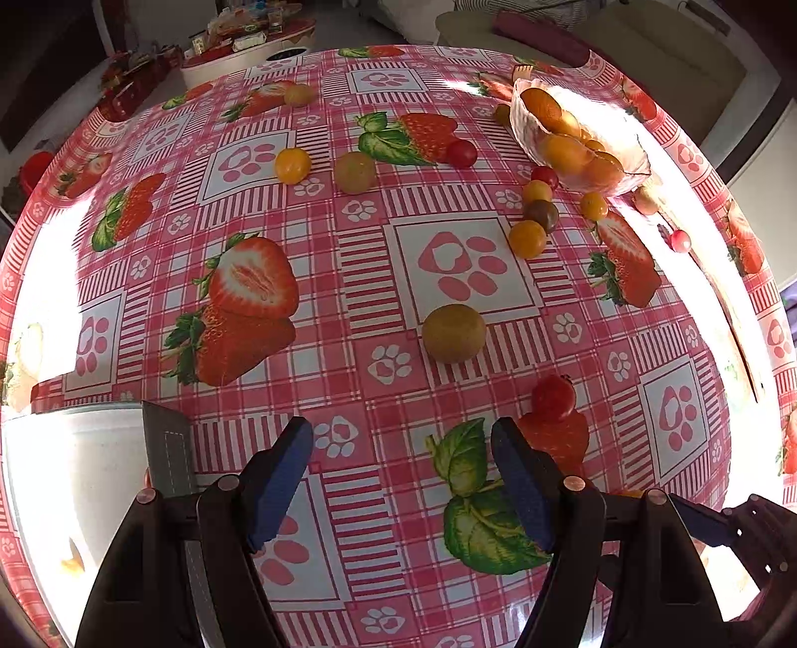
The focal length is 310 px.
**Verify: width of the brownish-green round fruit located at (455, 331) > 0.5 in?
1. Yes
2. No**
1

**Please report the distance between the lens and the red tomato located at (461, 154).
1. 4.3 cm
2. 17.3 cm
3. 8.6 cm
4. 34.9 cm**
2

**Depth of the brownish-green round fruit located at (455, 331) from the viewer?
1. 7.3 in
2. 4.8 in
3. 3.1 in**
2

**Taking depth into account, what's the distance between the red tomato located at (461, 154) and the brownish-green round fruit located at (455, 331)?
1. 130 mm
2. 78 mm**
1

